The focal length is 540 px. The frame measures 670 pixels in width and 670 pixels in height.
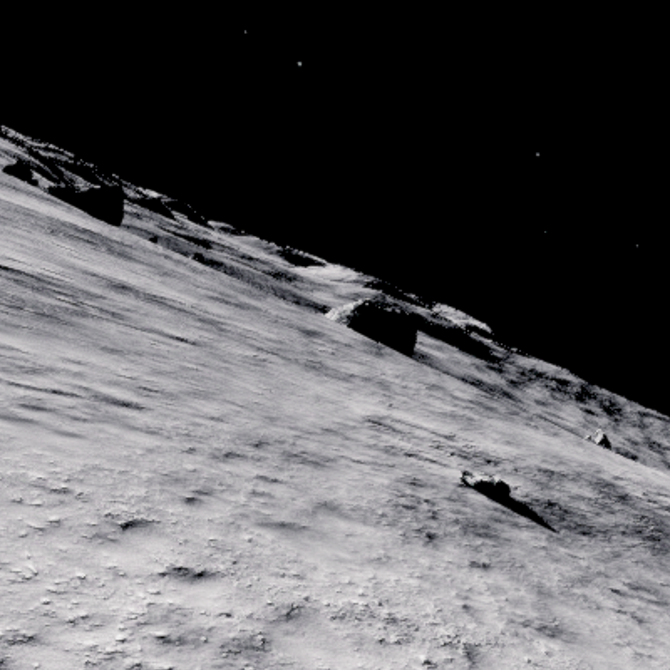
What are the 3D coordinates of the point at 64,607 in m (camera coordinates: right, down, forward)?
(-2.13, 2.17, 4.89)

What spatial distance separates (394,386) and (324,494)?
24623 mm

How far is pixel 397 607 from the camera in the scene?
6.96 m

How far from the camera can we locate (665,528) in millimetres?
22720

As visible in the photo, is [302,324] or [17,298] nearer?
[17,298]

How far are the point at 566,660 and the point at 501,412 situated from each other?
127ft

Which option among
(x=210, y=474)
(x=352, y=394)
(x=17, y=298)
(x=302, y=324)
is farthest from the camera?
(x=302, y=324)

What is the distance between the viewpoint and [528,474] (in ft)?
75.1

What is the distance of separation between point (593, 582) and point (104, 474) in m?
10.00

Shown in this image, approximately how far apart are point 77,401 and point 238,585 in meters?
5.81

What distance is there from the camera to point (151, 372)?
48.8 feet

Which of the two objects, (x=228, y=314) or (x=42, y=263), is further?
(x=228, y=314)

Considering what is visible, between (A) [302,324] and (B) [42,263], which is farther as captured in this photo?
(A) [302,324]

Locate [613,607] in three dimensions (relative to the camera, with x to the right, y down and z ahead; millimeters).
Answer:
(5391, 5185, 10248)

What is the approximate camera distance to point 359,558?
820cm

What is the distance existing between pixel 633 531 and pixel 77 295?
2270 centimetres

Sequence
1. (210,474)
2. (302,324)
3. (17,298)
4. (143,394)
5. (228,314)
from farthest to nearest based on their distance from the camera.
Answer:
1. (302,324)
2. (228,314)
3. (17,298)
4. (143,394)
5. (210,474)

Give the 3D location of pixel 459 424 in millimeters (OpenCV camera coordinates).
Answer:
(7088, 4915, 29695)

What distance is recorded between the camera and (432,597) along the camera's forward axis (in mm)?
7694

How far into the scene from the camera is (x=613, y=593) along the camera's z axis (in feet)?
36.6

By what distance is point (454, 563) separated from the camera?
9501 millimetres

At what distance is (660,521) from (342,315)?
54.6m

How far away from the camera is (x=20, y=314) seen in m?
15.5
